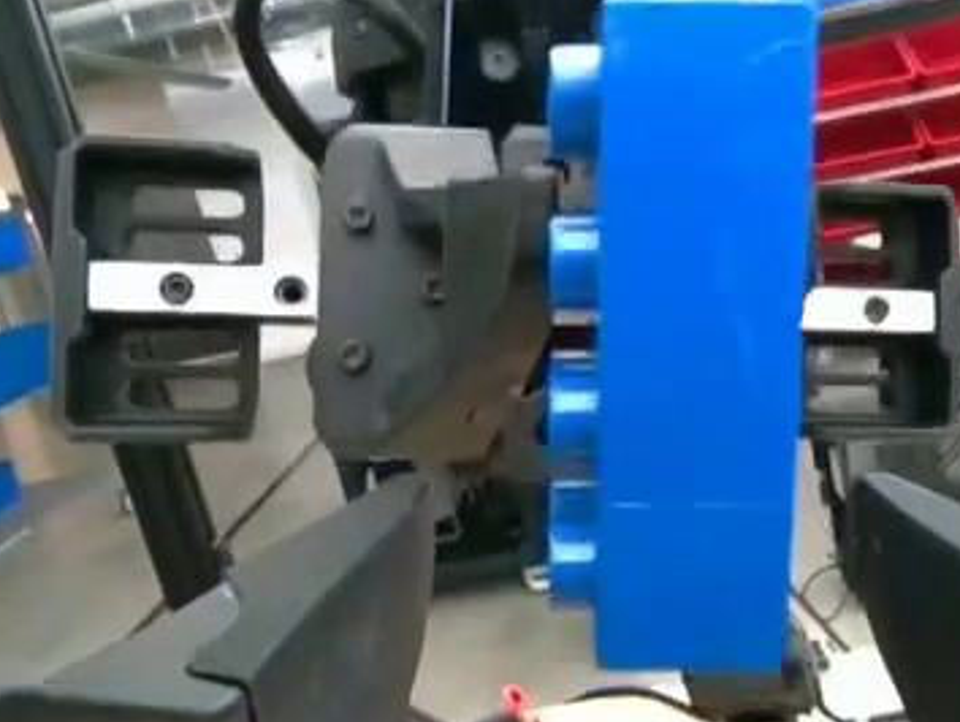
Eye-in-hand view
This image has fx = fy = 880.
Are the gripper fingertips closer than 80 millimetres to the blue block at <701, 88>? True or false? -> True
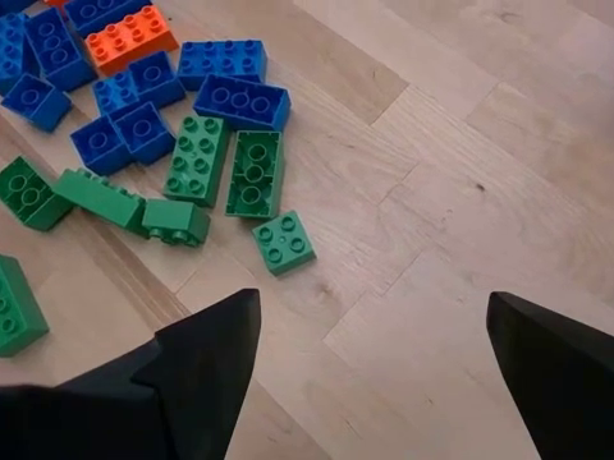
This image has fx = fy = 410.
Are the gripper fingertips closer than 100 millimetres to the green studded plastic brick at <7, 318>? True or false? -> False
